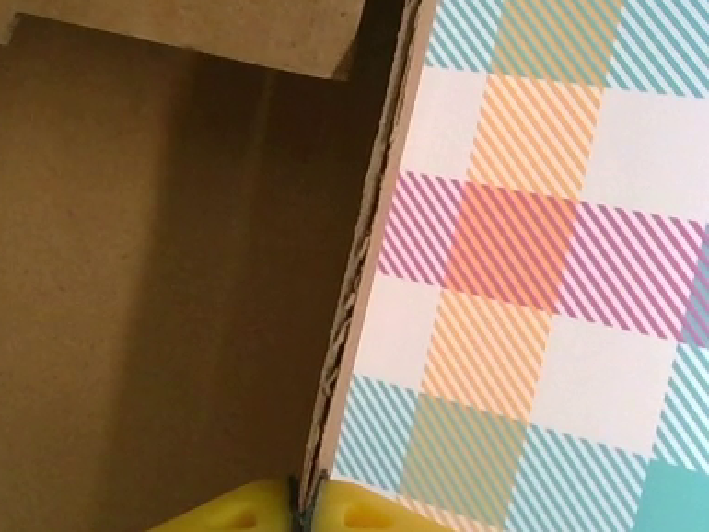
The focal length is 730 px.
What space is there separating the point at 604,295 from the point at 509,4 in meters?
0.238

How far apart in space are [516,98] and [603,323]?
0.606 feet

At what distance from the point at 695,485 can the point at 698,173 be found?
22.4 centimetres

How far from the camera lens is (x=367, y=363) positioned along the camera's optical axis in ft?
2.017

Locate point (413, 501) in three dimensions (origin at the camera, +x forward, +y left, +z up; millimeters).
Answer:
(604, -47, -193)

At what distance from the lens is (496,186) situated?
58.3cm

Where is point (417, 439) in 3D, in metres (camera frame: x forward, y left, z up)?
(0.602, -0.050, -0.142)

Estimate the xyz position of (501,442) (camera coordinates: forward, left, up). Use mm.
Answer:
(583, -114, -139)

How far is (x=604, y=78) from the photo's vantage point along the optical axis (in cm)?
55.9

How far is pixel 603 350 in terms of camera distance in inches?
22.09

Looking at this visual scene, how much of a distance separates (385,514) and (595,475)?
1.741 feet

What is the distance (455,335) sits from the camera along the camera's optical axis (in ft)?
1.946

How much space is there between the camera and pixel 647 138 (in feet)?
1.809

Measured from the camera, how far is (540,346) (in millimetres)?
574

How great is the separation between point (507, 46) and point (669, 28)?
4.52 inches

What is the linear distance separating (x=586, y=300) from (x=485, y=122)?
15.9 cm

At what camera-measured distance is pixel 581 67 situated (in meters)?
0.564

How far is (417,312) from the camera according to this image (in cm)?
60.2
